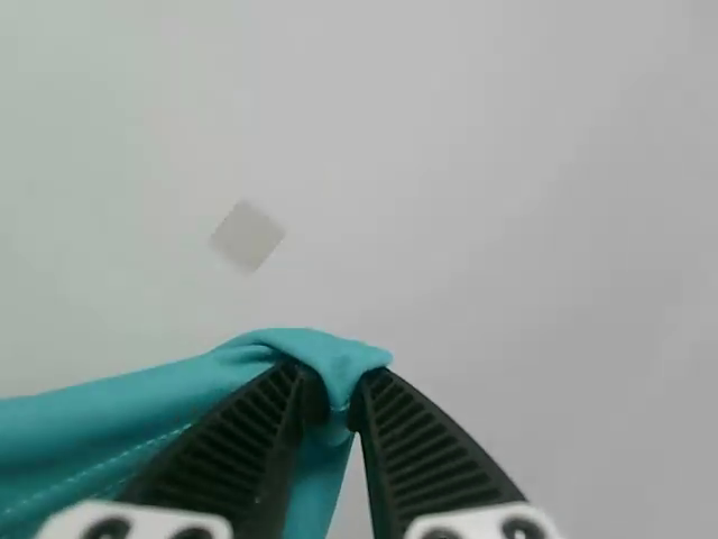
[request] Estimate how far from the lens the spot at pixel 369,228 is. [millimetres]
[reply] 279 millimetres
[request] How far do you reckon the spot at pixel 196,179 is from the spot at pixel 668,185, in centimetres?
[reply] 29 centimetres
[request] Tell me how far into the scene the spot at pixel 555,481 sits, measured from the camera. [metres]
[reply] 0.31 metres
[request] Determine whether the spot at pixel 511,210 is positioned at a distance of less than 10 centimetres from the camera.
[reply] no
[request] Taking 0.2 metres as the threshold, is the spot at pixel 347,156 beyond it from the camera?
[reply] yes
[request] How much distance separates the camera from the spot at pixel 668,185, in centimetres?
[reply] 33 centimetres
